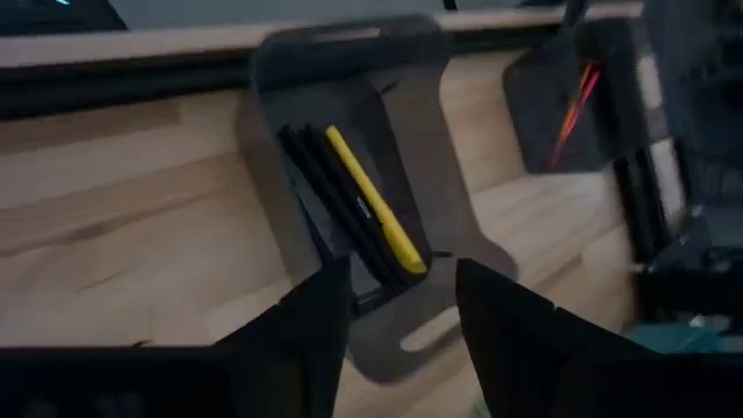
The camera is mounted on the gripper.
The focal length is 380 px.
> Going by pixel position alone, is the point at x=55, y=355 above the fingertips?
No.
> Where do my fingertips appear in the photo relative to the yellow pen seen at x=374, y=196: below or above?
The fingertips appear below the yellow pen seen at x=374, y=196 in the photo.
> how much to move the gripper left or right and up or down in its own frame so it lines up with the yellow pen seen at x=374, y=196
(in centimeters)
Go 1.0 cm left and 3.3 cm down.
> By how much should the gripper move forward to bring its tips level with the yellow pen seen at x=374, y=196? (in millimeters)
Something like 182 mm.
